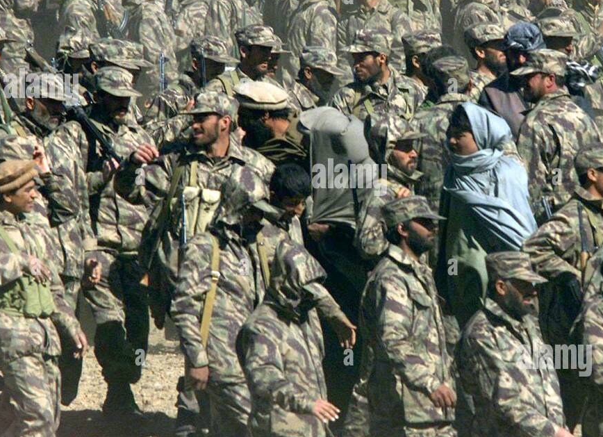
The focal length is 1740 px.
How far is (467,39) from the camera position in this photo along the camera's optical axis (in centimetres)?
1616

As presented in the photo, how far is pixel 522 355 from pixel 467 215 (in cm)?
200

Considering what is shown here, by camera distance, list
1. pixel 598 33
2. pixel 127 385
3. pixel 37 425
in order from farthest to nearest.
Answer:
1. pixel 598 33
2. pixel 127 385
3. pixel 37 425

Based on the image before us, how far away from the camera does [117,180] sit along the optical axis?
14209mm

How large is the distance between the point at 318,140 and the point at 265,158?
1.49 feet

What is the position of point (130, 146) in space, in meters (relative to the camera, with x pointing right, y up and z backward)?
(-1.40, 0.59, -14.35)

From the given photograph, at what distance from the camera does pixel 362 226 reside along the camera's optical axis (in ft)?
42.5

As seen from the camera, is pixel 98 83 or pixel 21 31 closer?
pixel 98 83

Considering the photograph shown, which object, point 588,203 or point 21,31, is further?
point 21,31

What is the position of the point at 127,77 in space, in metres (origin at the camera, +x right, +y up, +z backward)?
(-1.44, 1.16, -14.41)

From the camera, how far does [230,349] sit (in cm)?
1222

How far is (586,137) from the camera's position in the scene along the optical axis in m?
14.4

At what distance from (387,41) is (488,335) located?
571cm

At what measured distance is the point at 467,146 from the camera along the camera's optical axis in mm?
13475

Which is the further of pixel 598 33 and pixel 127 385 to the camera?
pixel 598 33

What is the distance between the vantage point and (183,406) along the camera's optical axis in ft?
44.7

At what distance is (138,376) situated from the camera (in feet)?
47.5

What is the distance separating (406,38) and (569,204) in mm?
3842

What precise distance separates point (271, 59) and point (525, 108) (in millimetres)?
2410

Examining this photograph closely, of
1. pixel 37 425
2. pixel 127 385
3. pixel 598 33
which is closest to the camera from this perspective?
pixel 37 425

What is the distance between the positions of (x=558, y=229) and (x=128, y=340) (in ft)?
12.1

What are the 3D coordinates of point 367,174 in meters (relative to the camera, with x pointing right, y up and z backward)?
(0.52, 0.34, -13.61)

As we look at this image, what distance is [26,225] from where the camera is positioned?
12615 millimetres
